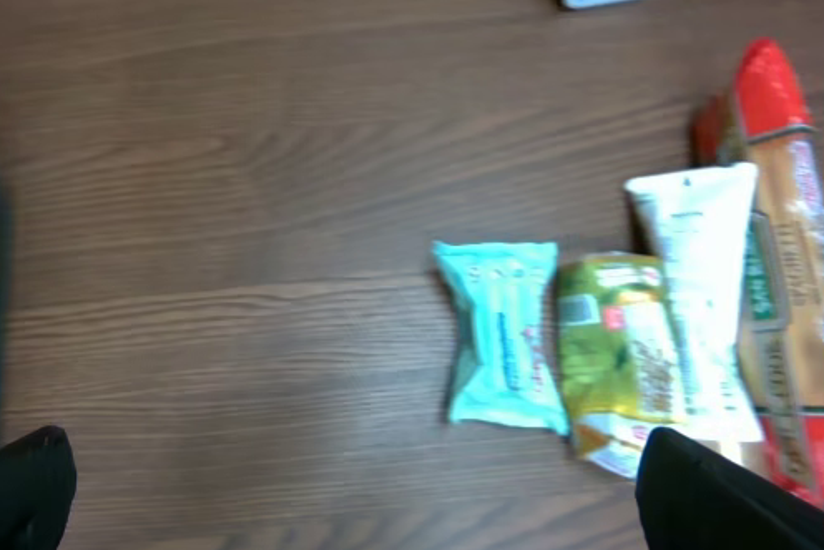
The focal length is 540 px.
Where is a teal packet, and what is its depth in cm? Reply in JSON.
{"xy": [497, 273], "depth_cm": 36.0}
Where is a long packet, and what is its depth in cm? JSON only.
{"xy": [803, 341], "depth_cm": 33.1}
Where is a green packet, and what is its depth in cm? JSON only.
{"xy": [618, 358], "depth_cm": 34.8}
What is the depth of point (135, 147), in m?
0.420
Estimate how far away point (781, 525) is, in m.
0.062
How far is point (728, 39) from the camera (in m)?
0.452
